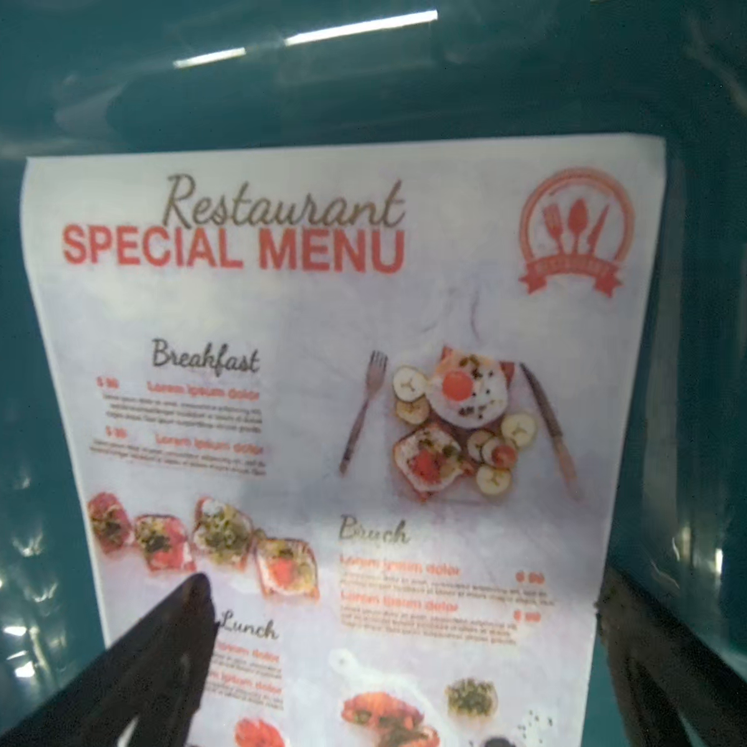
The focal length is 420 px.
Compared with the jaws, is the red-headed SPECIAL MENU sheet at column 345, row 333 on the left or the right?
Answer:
left
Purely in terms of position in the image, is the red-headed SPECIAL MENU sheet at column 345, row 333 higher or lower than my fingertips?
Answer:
higher
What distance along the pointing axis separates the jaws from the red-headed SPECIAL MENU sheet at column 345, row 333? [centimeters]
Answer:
about 2.1 cm
